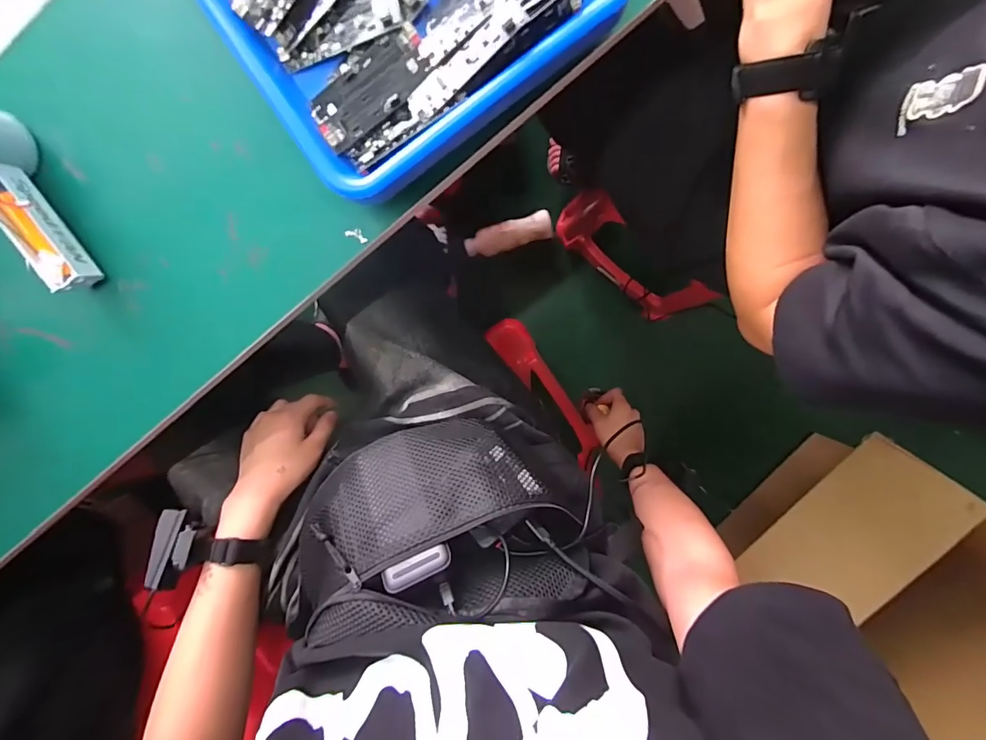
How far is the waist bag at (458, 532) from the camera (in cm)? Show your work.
Edge pixels: (301, 532), (581, 532)
Physical size ≈ 23.4 cm
Apparent size = 581 - 301 = 280 px
Focal length ≈ 450 px
Depth = focal length * physical size / apparent size = 450 * 23.4 / 280 = 37.6 cm
